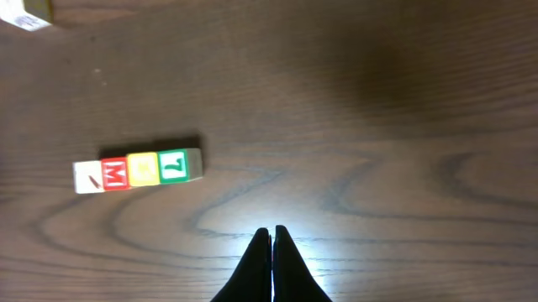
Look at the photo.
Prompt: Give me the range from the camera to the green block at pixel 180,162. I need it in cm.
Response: 24.3

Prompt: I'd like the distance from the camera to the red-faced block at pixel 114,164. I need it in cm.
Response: 25.6

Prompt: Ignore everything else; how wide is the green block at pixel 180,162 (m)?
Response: 0.038

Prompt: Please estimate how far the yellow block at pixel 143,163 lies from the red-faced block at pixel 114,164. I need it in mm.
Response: 31

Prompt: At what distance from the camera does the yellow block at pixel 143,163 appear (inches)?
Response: 9.9

